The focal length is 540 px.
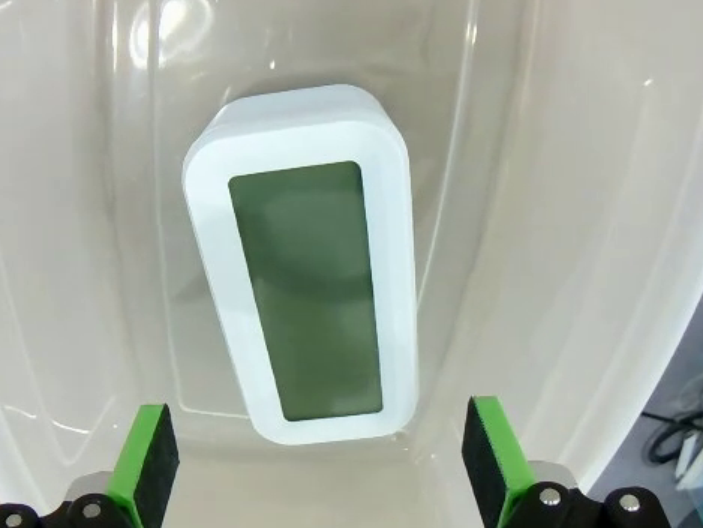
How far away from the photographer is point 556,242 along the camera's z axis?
0.630 ft

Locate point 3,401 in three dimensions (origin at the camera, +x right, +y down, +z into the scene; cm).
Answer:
(-12.1, 4.9, 16.0)

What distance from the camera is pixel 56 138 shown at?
0.633ft

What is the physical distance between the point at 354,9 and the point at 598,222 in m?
0.111

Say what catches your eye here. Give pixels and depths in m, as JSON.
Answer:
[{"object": "clock", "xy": [300, 327], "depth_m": 0.191}]

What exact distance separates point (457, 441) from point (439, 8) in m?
0.215

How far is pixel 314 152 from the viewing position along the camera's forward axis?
0.158m

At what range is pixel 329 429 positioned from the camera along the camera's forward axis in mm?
220

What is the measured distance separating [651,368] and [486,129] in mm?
110

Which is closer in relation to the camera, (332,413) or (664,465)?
(332,413)

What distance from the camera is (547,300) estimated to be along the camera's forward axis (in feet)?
0.648

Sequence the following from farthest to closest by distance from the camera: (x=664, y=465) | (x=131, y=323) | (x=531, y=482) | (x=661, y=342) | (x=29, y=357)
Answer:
(x=664, y=465)
(x=131, y=323)
(x=29, y=357)
(x=661, y=342)
(x=531, y=482)

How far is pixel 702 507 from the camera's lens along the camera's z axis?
1844 millimetres

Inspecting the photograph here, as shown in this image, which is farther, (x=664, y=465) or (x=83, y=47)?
(x=664, y=465)

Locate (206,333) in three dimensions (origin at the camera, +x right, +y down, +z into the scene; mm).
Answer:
(-69, 33, 252)

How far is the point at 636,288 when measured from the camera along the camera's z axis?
0.482 ft

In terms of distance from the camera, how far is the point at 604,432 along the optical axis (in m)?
0.161

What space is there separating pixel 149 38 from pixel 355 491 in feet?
0.922
